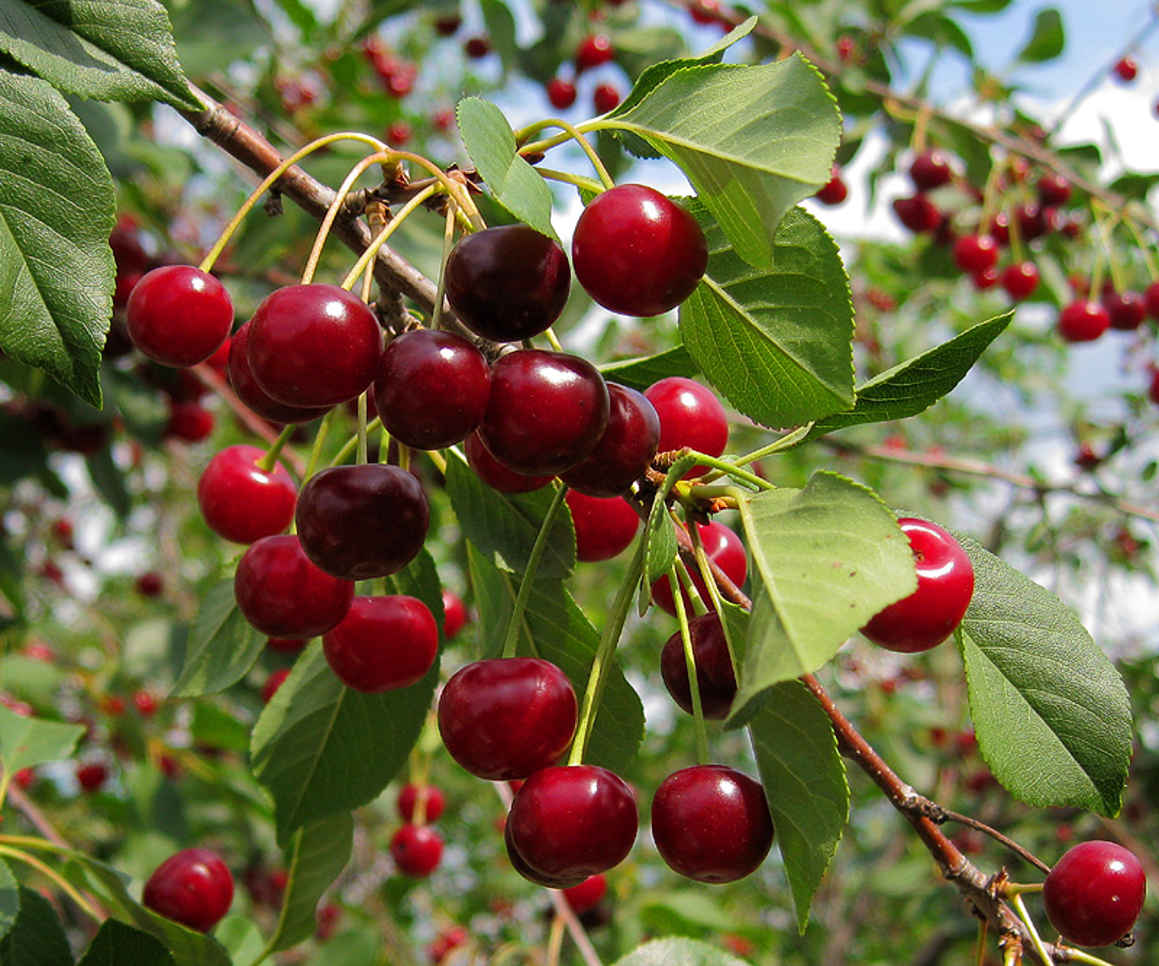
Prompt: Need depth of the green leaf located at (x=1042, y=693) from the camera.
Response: around 0.229 m

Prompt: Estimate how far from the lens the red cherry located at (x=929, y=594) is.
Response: around 0.209 m

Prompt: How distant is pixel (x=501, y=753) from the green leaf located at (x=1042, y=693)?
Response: around 0.080 m

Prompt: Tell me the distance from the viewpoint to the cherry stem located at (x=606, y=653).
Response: around 0.230 m

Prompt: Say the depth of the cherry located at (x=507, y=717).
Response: around 0.219 m

